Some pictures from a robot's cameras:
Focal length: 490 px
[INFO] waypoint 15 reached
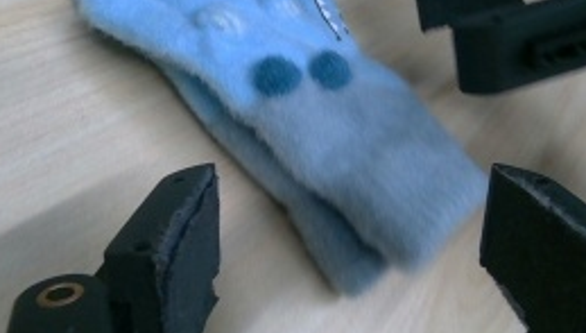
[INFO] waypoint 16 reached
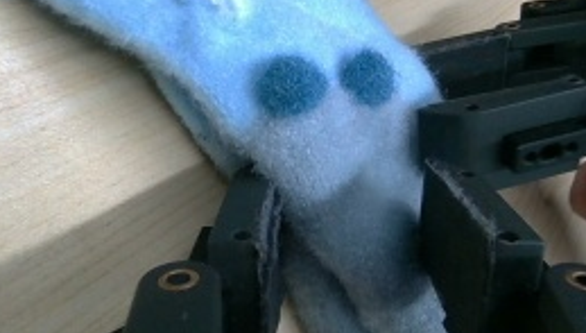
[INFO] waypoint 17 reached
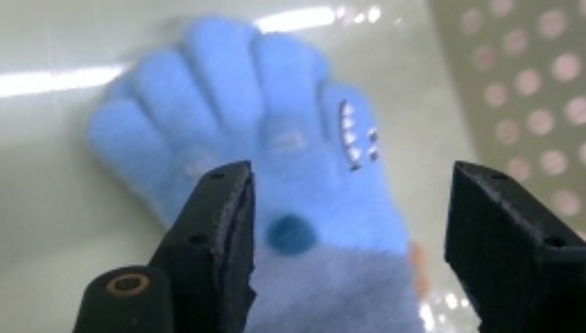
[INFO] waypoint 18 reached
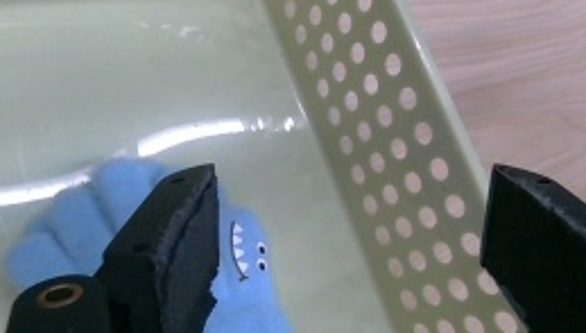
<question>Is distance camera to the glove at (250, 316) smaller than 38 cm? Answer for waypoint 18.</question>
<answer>yes</answer>
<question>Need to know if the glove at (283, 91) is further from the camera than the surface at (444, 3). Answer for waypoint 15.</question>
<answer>no</answer>
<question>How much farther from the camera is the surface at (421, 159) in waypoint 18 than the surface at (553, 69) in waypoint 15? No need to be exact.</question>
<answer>5 cm</answer>
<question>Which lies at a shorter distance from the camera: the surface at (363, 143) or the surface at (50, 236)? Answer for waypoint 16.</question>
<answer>the surface at (50, 236)</answer>
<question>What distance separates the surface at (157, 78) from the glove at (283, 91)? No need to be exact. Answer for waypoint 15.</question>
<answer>4 cm</answer>
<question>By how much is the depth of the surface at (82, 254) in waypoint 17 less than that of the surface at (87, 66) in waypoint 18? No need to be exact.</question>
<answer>7 cm</answer>
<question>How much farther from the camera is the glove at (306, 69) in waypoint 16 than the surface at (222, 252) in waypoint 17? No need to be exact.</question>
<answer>3 cm</answer>
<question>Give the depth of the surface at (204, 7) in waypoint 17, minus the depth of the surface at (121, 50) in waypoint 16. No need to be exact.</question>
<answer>7 cm</answer>
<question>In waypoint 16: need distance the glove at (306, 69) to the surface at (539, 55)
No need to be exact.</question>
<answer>9 cm</answer>
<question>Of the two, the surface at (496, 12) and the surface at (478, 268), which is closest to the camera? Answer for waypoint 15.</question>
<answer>the surface at (496, 12)</answer>
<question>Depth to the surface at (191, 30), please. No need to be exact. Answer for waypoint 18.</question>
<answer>24 cm</answer>
